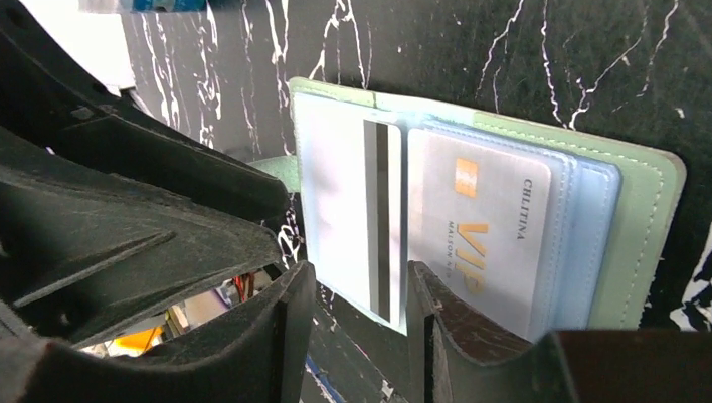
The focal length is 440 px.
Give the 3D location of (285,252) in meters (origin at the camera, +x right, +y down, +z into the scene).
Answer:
(-0.047, 0.035, 0.294)

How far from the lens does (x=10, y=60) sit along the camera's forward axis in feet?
0.499

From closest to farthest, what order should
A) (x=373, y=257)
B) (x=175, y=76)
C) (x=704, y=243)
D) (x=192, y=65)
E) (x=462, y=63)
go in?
(x=704, y=243), (x=462, y=63), (x=373, y=257), (x=192, y=65), (x=175, y=76)

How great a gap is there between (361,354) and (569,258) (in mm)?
164

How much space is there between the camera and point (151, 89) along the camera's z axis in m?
0.480

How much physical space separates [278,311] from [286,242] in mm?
191

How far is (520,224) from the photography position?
11.8cm

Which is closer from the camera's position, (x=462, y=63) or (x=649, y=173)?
(x=649, y=173)

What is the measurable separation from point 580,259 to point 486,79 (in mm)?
58

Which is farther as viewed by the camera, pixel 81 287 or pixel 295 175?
pixel 295 175

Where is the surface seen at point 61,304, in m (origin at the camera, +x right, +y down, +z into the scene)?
(-0.096, 0.034, 0.146)

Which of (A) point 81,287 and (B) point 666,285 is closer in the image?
(B) point 666,285

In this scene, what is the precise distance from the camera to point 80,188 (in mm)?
128

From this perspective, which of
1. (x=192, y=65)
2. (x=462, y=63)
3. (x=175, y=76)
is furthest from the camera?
(x=175, y=76)

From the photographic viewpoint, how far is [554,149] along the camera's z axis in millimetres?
112

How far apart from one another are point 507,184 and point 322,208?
4.03 inches

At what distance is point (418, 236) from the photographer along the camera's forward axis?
15.6 cm

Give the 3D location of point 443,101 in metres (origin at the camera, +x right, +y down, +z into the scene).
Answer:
(0.029, -0.033, 0.145)

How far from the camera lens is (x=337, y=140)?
178mm

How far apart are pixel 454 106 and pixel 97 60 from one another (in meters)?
0.540

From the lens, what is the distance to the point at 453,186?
13.6cm

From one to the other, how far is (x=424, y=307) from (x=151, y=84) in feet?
1.529

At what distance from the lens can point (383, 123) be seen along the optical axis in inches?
6.06
